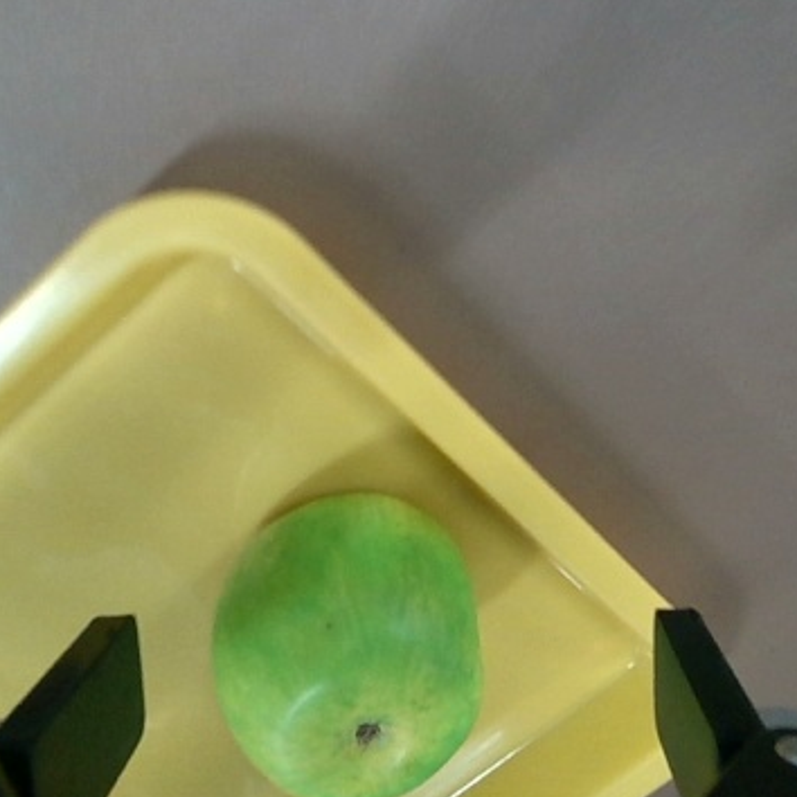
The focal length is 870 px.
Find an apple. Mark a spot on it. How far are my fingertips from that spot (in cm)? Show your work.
Where the fingertips would meet: pixel (398, 629), depth ≈ 16.4 cm
Apple: pixel (347, 629), depth ≈ 22.1 cm
Forward = object depth - fingertip depth = 22.1 - 16.4 = 5.7 cm
Right of the fingertips ≈ -1.7 cm
Down from the fingertips ≈ 2.1 cm
Distance = √(forward² + right² + down²) = √(5.7² + (-1.7)² + 2.1²) = 6.3 cm
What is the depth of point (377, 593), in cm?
22.7
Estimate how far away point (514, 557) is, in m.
0.290
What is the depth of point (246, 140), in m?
0.236
